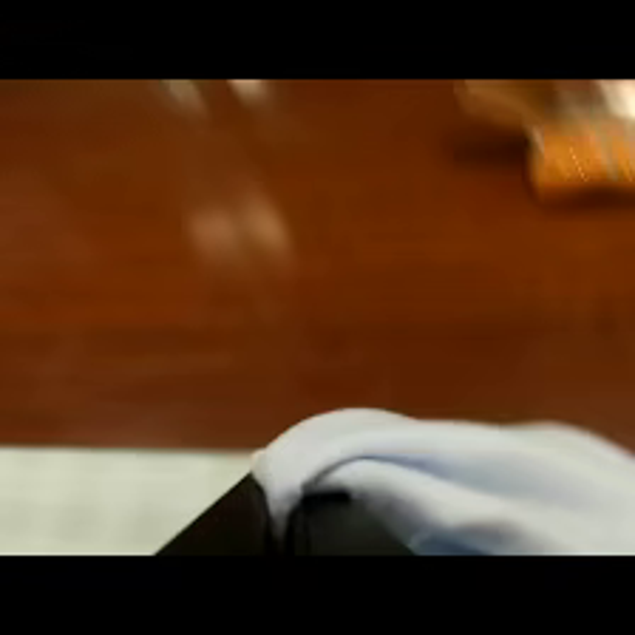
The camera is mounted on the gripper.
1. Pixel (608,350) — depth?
About 58.4 centimeters.
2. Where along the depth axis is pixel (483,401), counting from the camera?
About 58.6 centimeters.
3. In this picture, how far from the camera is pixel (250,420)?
About 62.8 centimeters.
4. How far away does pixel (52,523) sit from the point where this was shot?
About 63.7 centimeters.
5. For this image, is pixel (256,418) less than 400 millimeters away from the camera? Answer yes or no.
No.
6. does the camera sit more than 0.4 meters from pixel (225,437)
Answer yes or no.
Yes.
